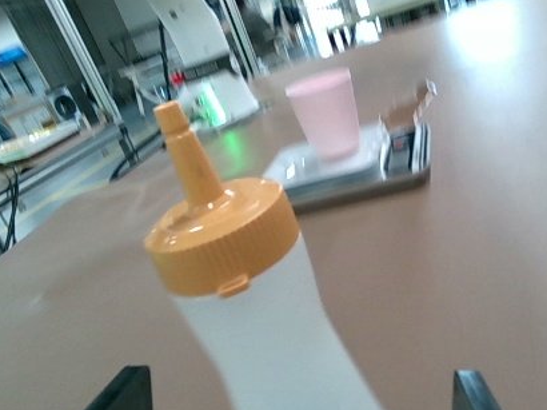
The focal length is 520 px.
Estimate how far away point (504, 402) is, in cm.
26.3
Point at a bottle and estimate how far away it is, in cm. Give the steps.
Position in the image: (278, 362)
Opposite edges: (203, 345), (316, 292)
Apparent size = √((316 − 203)² + (345 − 292)²) = 125 px
True size ≈ 4.4 cm
Depth = focal length × true size / apparent size = 520 × 4.4 / 125 = 18.3 cm
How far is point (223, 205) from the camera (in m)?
0.175
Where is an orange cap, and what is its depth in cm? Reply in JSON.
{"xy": [222, 233], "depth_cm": 16.2}
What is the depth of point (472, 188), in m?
0.495
